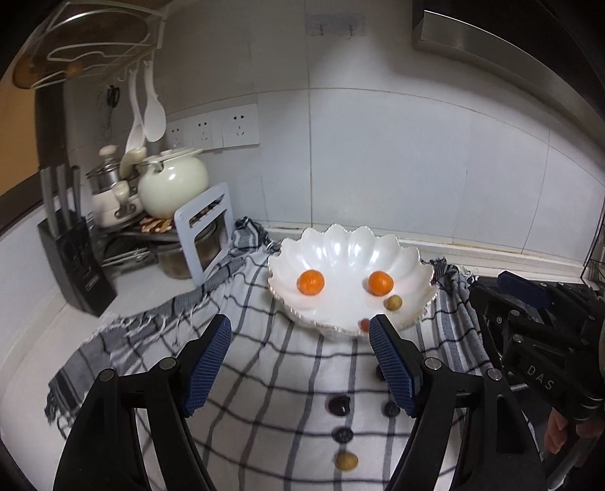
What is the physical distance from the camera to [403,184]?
429 mm

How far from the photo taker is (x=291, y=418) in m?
0.228

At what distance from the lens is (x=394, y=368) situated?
3.11 inches

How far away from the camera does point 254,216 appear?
0.546 m

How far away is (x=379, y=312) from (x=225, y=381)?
0.855ft

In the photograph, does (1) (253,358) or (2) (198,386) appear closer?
(2) (198,386)

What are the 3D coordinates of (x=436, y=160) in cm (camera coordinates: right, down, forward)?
(27.5, -19.3, 38.1)

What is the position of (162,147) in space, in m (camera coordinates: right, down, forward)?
(-0.358, -0.283, 0.479)

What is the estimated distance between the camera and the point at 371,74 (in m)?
0.319

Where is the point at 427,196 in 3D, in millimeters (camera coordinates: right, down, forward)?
(270, -126, 428)

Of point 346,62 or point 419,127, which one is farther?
point 419,127

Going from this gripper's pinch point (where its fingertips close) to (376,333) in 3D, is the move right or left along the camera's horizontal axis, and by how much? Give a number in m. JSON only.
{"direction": "right", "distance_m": 0.038}

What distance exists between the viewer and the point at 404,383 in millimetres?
69

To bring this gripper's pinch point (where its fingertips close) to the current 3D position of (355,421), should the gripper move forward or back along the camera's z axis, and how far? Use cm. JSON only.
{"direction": "forward", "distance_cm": 9.0}

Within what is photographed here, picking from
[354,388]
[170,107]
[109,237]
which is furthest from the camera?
[109,237]

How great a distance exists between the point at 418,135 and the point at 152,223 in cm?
55.7

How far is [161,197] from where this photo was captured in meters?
0.371

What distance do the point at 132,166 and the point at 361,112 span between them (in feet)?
1.533

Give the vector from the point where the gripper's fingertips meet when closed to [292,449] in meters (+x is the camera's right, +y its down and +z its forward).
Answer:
(-0.008, 0.182, 0.063)

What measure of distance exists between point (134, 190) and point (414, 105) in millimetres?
622

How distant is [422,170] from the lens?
401mm

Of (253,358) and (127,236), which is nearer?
(253,358)

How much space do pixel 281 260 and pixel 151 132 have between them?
0.381 m

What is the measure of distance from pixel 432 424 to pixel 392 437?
0.764 feet

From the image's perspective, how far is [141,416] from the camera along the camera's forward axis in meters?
0.202

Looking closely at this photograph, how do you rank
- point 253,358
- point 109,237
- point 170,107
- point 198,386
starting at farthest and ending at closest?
point 109,237 > point 170,107 > point 253,358 > point 198,386

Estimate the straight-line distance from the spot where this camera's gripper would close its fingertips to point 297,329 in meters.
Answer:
0.233
